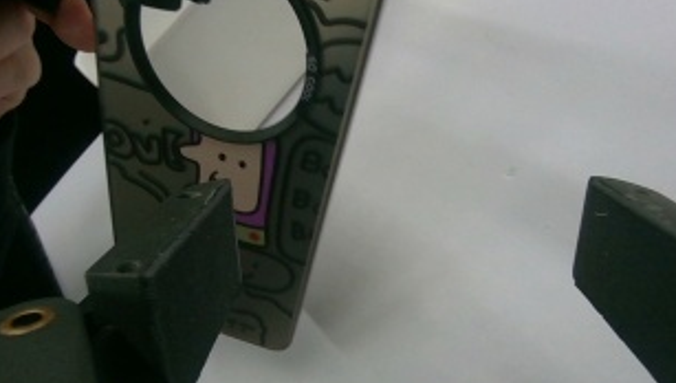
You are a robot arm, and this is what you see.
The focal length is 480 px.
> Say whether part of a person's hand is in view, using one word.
Yes
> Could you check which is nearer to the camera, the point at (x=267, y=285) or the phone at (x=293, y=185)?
phone at (x=293, y=185)
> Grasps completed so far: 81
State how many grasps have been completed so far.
So far, 81 grasps have been completed.
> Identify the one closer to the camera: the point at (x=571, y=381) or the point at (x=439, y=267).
point at (x=571, y=381)
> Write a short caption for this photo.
A hand holds a flat, cartoon-decorated item near the dark jaws of a gripper, above a white surface.
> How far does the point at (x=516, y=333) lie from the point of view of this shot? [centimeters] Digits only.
18.4
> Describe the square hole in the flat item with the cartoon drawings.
The opening in that item is round, not square.
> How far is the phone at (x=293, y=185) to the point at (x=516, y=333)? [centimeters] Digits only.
10.7
